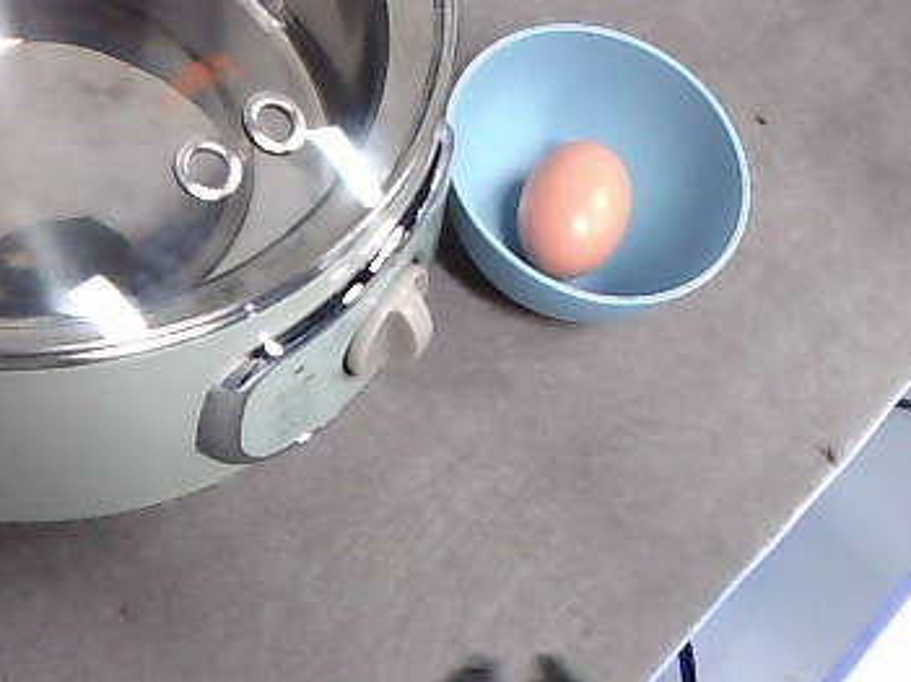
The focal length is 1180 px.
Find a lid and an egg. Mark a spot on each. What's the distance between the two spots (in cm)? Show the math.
Lid: pixel (22, 94), depth ≈ 39.2 cm
Egg: pixel (577, 195), depth ≈ 45.4 cm
Offset in the image plane ≈ 18.8 cm
Depth offset = 45.4 − 39.2 = 6.2 cm
Total distance = √(offset in the image plane² + depth offset²) = √(18.8² + 6.2²) = 19.8 cm
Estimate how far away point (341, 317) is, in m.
0.324
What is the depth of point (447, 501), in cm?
43.4
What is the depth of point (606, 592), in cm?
43.6
